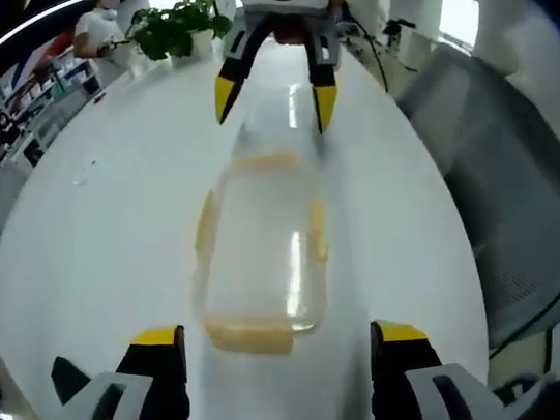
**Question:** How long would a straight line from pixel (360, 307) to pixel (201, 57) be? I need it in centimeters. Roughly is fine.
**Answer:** I get 84 cm.

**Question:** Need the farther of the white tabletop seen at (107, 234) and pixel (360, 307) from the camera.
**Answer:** It would be the white tabletop seen at (107, 234).

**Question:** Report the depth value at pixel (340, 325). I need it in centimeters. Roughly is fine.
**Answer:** Depth: 15 cm.

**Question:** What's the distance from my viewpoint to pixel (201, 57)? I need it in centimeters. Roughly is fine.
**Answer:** I'd estimate 60 cm.

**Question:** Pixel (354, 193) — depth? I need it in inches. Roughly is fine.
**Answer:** It's roughly 9 in from the lens.

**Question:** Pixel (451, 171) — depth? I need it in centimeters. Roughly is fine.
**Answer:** Its depth is about 26 cm.

